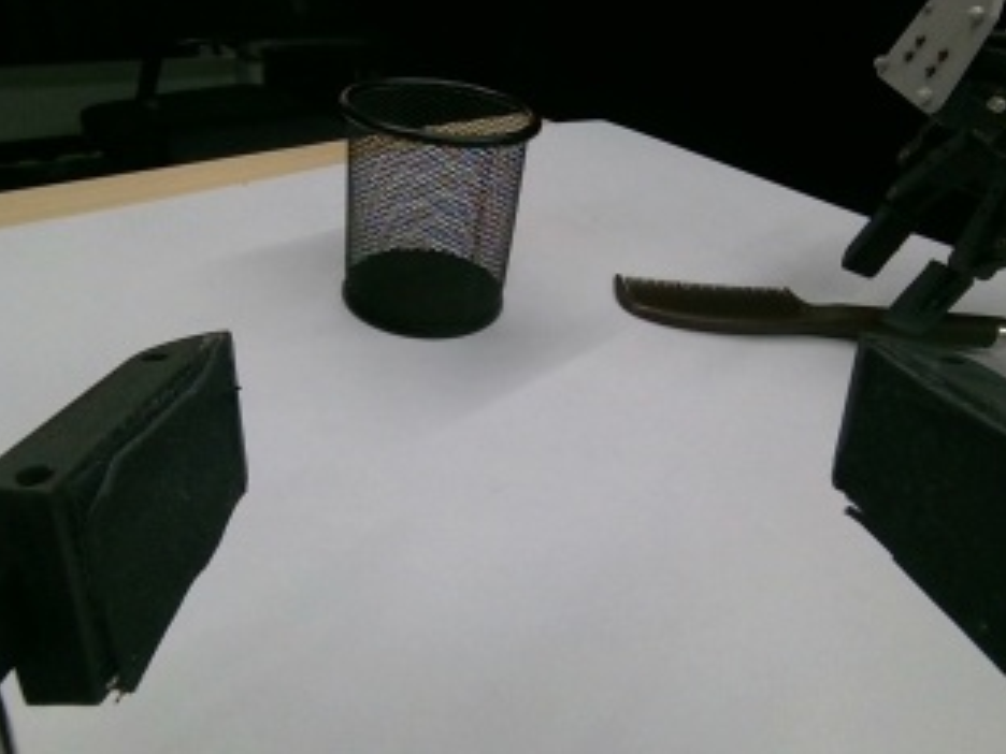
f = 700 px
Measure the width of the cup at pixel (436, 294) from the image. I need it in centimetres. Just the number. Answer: 7.6
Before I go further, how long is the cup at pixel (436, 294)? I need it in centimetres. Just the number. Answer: 12.8
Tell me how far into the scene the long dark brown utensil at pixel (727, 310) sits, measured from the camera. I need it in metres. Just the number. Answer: 0.385
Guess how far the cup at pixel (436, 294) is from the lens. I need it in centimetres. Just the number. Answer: 32.7
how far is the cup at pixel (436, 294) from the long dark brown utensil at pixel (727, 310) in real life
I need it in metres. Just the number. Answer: 0.166
